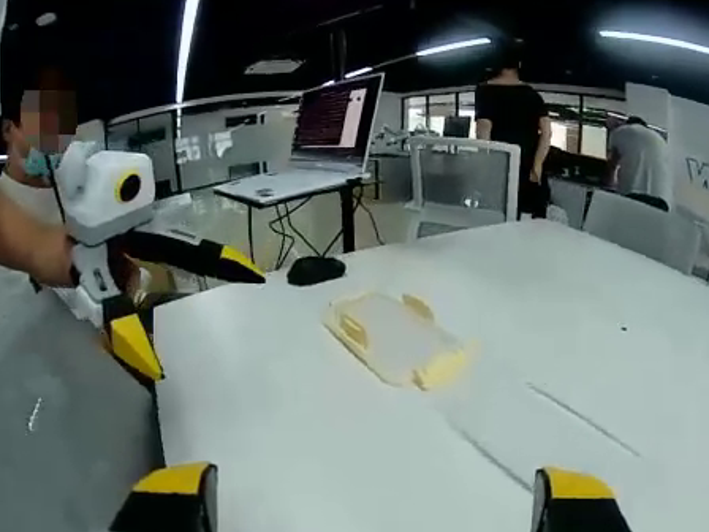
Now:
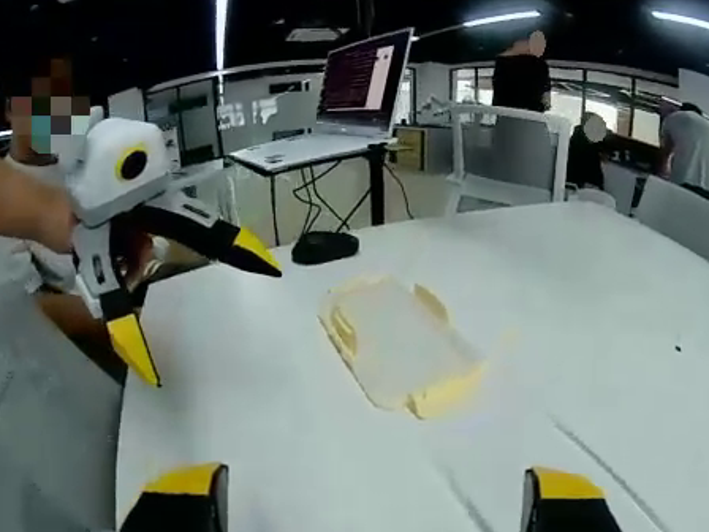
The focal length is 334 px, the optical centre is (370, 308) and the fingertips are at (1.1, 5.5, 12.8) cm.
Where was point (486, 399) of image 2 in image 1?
[475, 374]
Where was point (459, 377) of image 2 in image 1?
[452, 358]
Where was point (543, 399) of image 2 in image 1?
[522, 372]
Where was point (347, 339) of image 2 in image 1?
[356, 335]
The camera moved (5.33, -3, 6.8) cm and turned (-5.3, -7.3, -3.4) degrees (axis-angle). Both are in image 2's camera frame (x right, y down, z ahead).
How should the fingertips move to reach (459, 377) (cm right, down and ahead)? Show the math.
Same point in image 1: (452, 358)
Lens distortion: small
Without the rotation = (452, 358) rotated by (5.3, 7.3, 3.4) degrees = (495, 334)
Disparity in y = 334 - 377 = -43 px
Pixels from centre = 334 - 308 = 26 px
Depth = (focal length * move down - pixels from centre * move ahead) / disparity = (334 * (-3) - 26 * 6.8) / (-43) = (-1002 - 176.8) / (-43) = -1178.8 / (-43) = 27.4 cm
Right of the camera ~ 7.6 cm
Down from the camera ~ 5.9 cm
From the fingertips = (right, down, depth) - fingertips = (7.6, 5.9, 27.4) - (1.1, 5.5, 12.8) = (6.5, 0.4, 14.6) cm
Between the fingers? no
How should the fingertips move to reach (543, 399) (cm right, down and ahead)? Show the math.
Same point in image 1: (522, 372)
Lens distortion: too large to triangulate
Estimated depth ~ 25.3 cm
Right of the camera ~ 14.9 cm
Down from the camera ~ 7.9 cm
From the fingertips = (right, down, depth) - fingertips = (14.9, 7.9, 25.3) - (1.1, 5.5, 12.8) = (13.8, 2.4, 12.5) cm
Between the fingers? no
